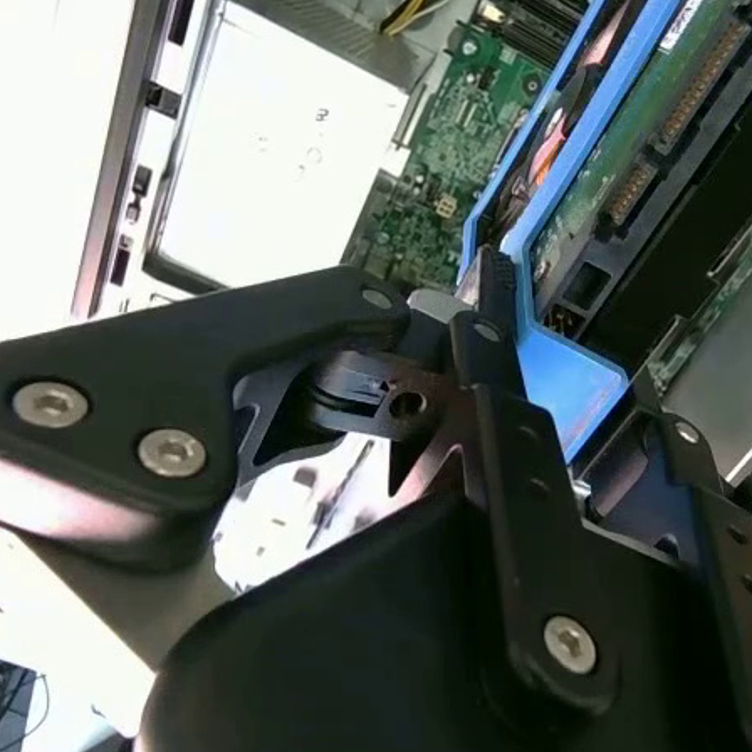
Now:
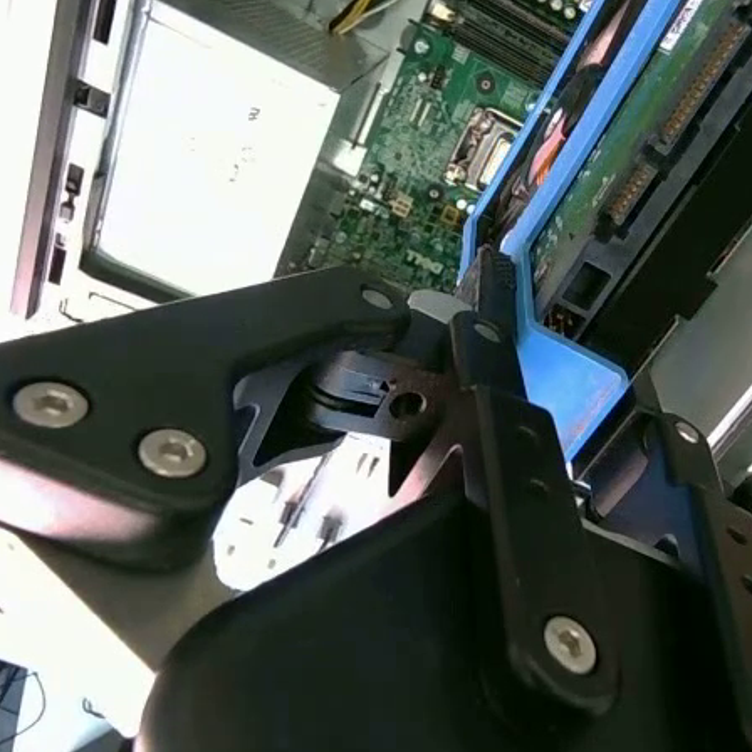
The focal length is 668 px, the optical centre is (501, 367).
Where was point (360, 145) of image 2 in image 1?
[404, 146]
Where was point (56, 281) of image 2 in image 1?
[118, 282]
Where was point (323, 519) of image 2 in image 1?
[354, 520]
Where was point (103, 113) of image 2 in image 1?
[173, 114]
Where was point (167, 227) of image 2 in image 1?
[229, 228]
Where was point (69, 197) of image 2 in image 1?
[136, 198]
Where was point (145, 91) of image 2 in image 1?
[215, 92]
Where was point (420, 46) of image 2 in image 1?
[468, 47]
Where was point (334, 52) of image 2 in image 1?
[387, 54]
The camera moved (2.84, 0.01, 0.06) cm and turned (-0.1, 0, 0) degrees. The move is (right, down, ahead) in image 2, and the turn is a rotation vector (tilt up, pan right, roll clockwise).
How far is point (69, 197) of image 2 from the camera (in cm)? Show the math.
Same point in image 1: (136, 198)
Lens distortion: small
Without the rotation = (136, 198) rotated by (0.1, 0, 0) degrees = (136, 197)
Disparity in x = 136 - 69 = 67 px
Pixels from centre = 136 - 501 = -365 px
Depth = (focal length · move right - pixels from centre · move ahead) / disparity = (668 · 2.84 - (-365) · 0.06) / 67 = (1897.12 - (-21.9)) / 67 = 1919.02 / 67 = 28.6 cm
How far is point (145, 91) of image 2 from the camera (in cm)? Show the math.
Same point in image 1: (215, 92)
Lens distortion: small
Without the rotation = (215, 92) rotated by (0.1, 0, 0) degrees = (215, 91)
Disparity in x = 215 - 145 = 70 px
Pixels from centre = 215 - 501 = -286 px
Depth = (focal length · move right - pixels from centre · move ahead) / disparity = (668 · 2.84 - (-286) · 0.06) / 70 = (1897.12 - (-17.16)) / 70 = 1914.28 / 70 = 27.3 cm
